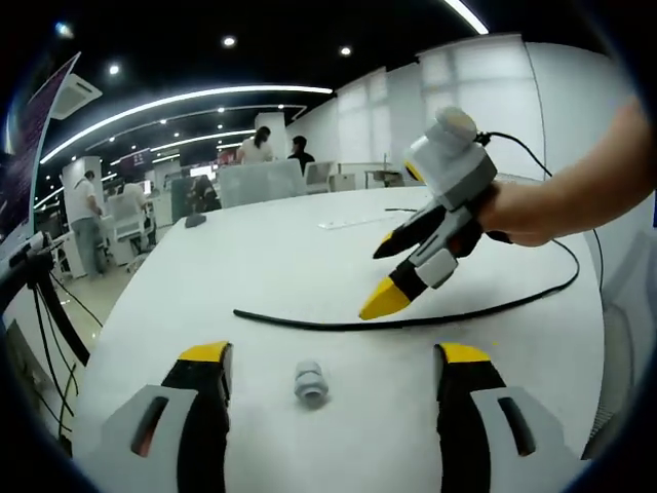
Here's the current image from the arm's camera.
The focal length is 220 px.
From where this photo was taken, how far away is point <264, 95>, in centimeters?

The distance from the camera to point <264, 95> is 422.4 centimeters.

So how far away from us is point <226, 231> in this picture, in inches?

From the viewpoint of this photo, point <226, 231> is 21.9 inches away.

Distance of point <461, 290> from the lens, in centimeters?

Point <461, 290> appears at a camera distance of 24.6 centimeters.

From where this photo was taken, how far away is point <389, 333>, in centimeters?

The distance between the lens and point <389, 333> is 19.3 centimeters.

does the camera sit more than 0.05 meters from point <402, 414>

yes

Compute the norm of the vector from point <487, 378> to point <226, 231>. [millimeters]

As the crow flies, point <487, 378> to point <226, 231> is 622 millimeters.

